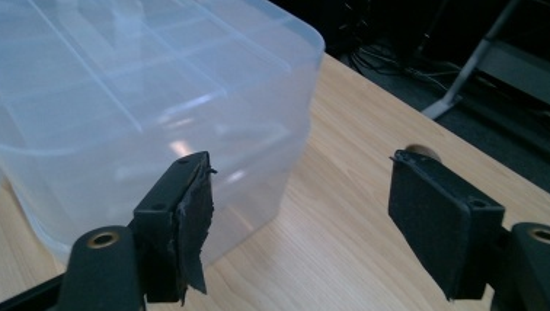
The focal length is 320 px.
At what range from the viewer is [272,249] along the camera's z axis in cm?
29.0

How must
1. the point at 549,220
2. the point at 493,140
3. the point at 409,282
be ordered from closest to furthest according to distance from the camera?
the point at 409,282 → the point at 549,220 → the point at 493,140

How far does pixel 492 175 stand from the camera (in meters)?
0.400

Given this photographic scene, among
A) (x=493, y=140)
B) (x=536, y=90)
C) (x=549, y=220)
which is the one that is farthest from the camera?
(x=493, y=140)

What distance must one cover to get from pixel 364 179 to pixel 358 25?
171.9 cm

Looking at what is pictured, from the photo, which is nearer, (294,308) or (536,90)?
(294,308)

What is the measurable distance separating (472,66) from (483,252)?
1.690 meters

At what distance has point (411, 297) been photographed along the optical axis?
10.99 inches

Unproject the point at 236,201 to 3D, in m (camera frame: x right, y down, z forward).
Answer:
(-0.029, 0.034, 0.239)

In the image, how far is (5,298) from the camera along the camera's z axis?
0.233 m

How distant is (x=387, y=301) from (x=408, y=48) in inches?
70.59

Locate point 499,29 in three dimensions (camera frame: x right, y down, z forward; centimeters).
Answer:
(95.1, -53.3, 131.9)

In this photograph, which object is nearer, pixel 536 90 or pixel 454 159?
pixel 454 159

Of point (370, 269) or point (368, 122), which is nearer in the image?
point (370, 269)

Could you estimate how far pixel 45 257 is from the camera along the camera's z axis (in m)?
0.257

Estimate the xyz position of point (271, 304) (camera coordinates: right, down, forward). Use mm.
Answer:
(-3, 121, 258)

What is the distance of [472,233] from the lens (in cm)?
6.8

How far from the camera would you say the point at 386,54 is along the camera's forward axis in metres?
1.930

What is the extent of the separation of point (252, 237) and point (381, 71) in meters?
1.742

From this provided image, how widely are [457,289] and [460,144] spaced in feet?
1.384

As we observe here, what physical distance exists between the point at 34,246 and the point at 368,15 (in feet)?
6.485

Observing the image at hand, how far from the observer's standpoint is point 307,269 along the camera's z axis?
283 mm

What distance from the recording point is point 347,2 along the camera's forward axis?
5.292 ft
